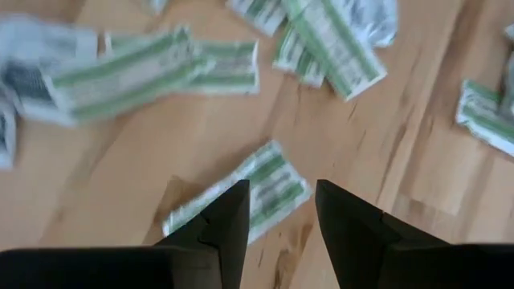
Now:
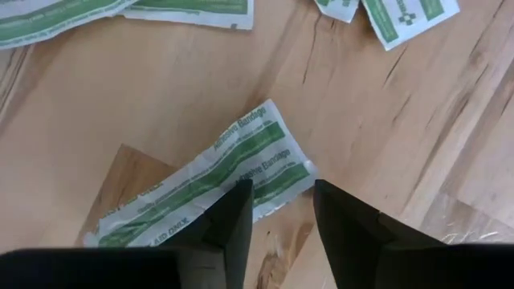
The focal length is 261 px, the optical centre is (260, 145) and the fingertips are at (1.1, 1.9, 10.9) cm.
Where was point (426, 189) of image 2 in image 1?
[389, 191]
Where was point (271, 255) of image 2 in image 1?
[283, 251]
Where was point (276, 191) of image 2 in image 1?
[284, 202]
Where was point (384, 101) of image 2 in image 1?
[349, 134]
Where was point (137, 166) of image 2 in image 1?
[184, 188]
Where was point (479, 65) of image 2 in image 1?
[407, 106]
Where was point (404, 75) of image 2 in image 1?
[360, 117]
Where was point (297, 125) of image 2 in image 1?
[293, 155]
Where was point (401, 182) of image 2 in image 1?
[370, 188]
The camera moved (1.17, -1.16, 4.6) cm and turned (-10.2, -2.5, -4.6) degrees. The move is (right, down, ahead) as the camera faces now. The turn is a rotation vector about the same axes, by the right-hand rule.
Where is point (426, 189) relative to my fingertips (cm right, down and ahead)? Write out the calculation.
Match in image 1: (389, 191)
Lens distortion: small
Corrected for the turn = (389, 191) rotated by (10.2, 2.5, 4.6) degrees = (399, 155)
Shift in y = 155 - 189 = -34 px
Pixels from centre = 155 - 145 = 10 px
Depth = (focal length * move down - pixels from centre * move ahead) / shift = (261 * (-1.16) - 10 * 4.6) / (-34) = (-302.76 - 46) / (-34) = -348.76 / (-34) = 10.3 cm
Right of the camera = (x - centre x) * depth / focal length = (426 - 260) * 10.3 / 261 = 6.6 cm
Down from the camera = (y - centre y) * depth / focal length = (189 - 145) * 10.3 / 261 = 1.7 cm
From the fingertips = (right, down, depth) - fingertips = (6.6, 1.7, 10.3) - (1.1, 1.9, 10.9) = (5.5, -0.2, -0.6) cm
Between the fingers? no
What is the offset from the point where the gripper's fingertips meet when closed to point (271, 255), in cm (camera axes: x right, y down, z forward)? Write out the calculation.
Match in image 1: (283, 251)
Lens distortion: small
Corrected for the turn = (283, 251) rotated by (10.2, 2.5, 4.6) degrees = (287, 202)
Shift in y = 202 - 255 = -53 px
Pixels from centre = 202 - 145 = 57 px
Depth = (focal length * move down - pixels from centre * move ahead) / shift = (261 * (-1.16) - 57 * 4.6) / (-53) = (-302.76 - 262.2) / (-53) = -564.96 / (-53) = 10.7 cm
Right of the camera = (x - centre x) * depth / focal length = (271 - 260) * 10.7 / 261 = 0.5 cm
Down from the camera = (y - centre y) * depth / focal length = (255 - 145) * 10.7 / 261 = 4.5 cm
From the fingertips = (right, down, depth) - fingertips = (0.5, 4.5, 10.7) - (1.1, 1.9, 10.9) = (-0.6, 2.6, -0.2) cm
Between the fingers? no
